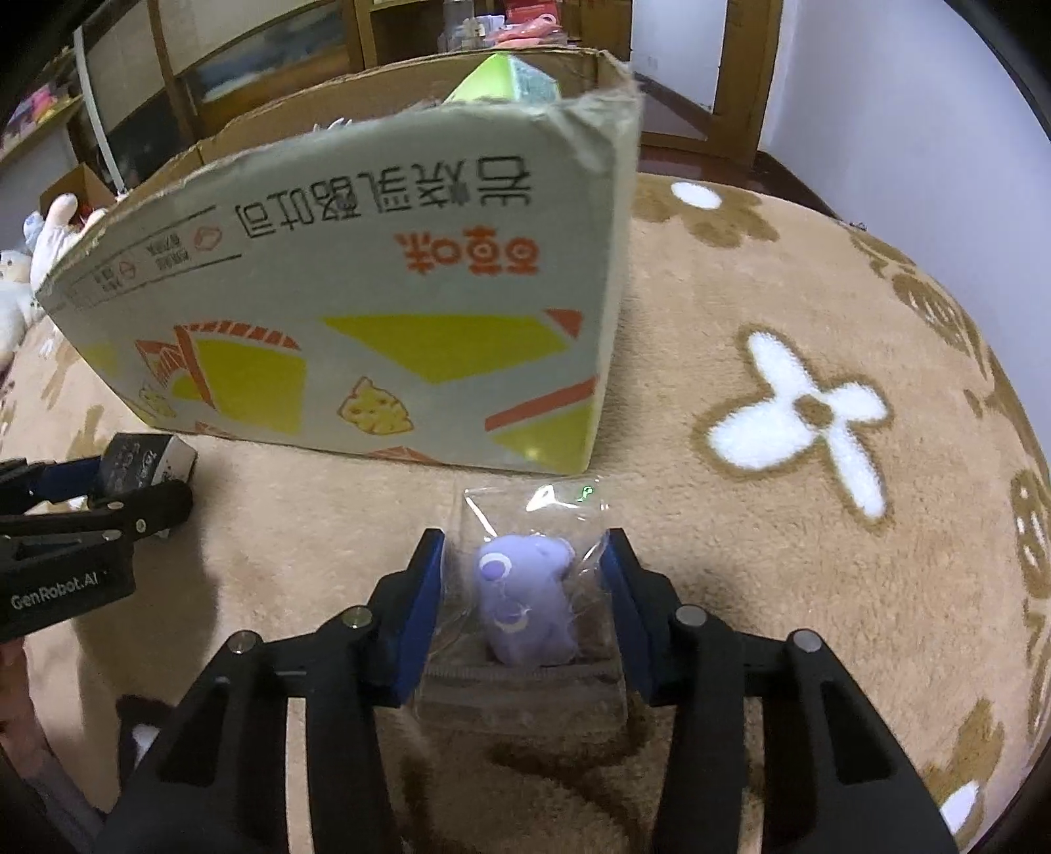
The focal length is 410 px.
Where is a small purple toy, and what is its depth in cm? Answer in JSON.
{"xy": [527, 615], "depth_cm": 10.0}
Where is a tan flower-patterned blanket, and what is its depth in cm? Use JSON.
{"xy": [815, 446], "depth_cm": 12.6}
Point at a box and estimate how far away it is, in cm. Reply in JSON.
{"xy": [402, 286], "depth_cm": 7.0}
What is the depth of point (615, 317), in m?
0.081
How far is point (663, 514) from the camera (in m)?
0.123
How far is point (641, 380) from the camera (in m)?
0.150
